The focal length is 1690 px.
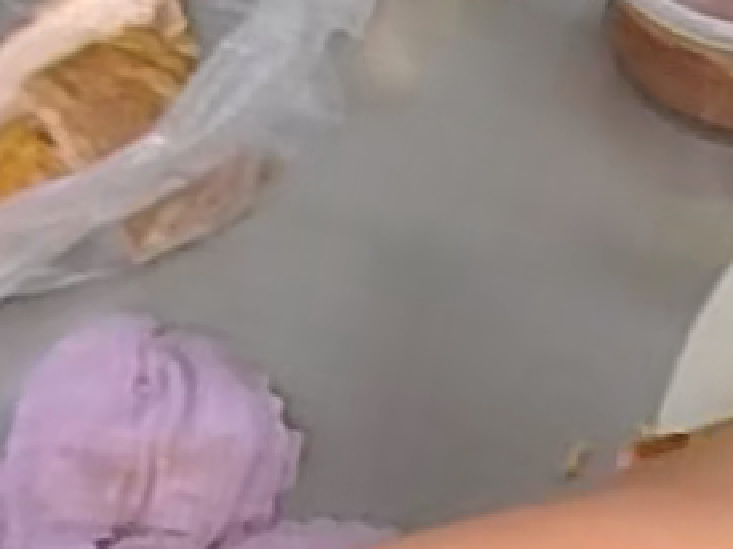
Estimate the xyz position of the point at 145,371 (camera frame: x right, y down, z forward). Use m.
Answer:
(-0.078, 0.035, 0.623)

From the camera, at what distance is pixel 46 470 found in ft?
2.035

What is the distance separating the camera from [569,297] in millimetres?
711

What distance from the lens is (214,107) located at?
1.942 ft

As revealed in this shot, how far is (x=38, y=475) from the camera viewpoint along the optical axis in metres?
0.621

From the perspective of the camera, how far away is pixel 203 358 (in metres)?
0.631

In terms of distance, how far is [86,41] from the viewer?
0.695m

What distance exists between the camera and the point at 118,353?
62.4 cm

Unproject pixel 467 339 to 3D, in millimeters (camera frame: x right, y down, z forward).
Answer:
(43, 27, 706)

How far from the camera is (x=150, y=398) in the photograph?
62.2cm

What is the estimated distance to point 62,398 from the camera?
0.625 meters
